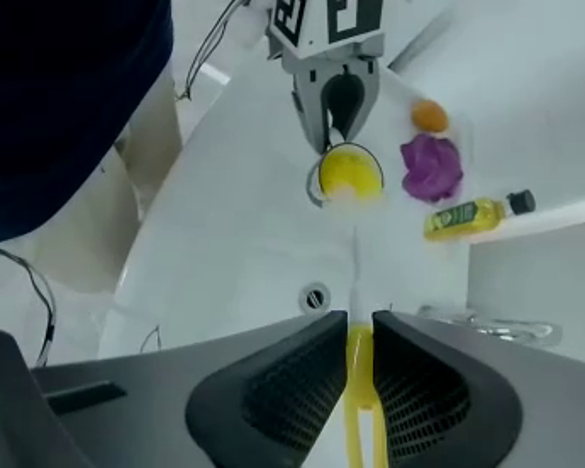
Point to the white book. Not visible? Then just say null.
null
Where in the image do you see the cup, and how far from the camera (in centimeters)? Not visible? Then just say null.
(345, 173), 24.9 cm
How far is point (270, 206) from point (575, 24)? Use centimeters. Digits only.
77.2
From where this photo was taken, how far away is point (261, 50)? Use centimeters. Digits only.
46.9
